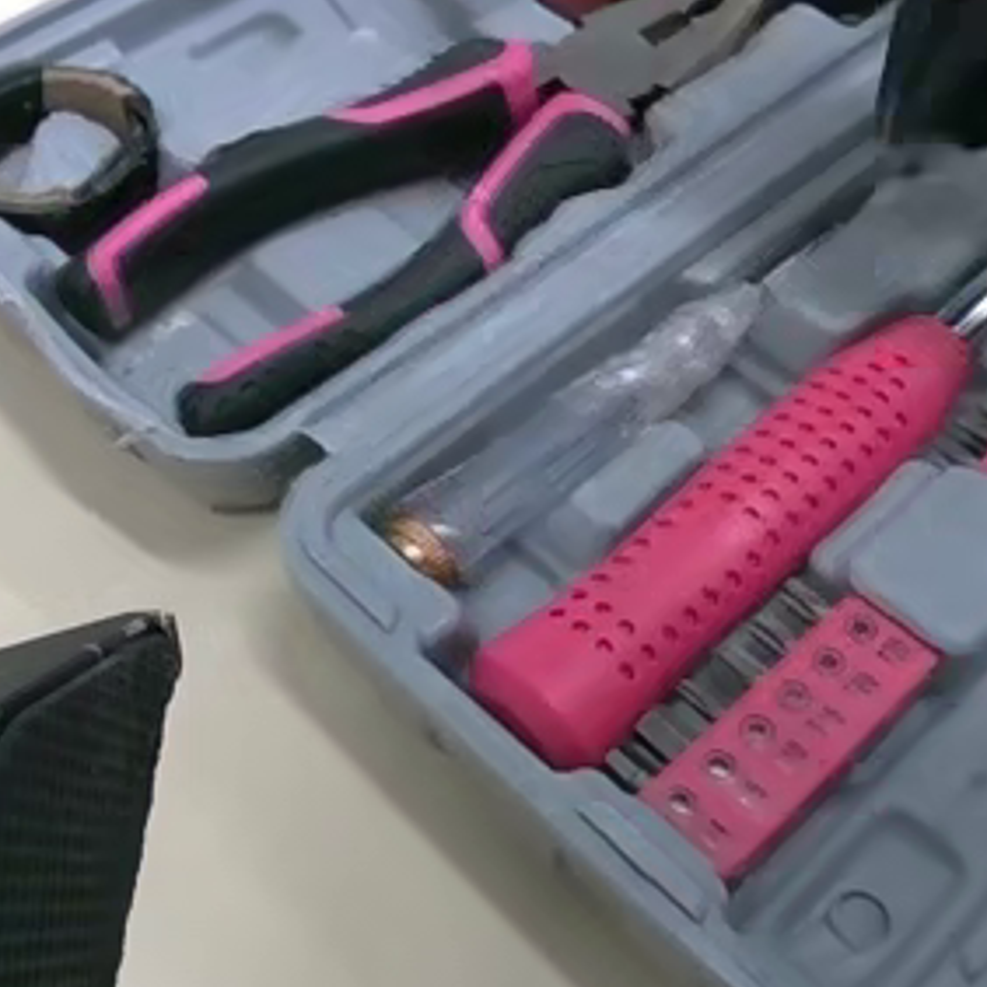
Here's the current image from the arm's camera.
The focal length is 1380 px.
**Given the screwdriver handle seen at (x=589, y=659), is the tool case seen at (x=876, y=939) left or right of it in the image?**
right

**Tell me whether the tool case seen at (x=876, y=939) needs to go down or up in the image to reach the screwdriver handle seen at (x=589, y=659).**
up

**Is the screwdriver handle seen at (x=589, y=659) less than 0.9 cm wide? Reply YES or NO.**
NO

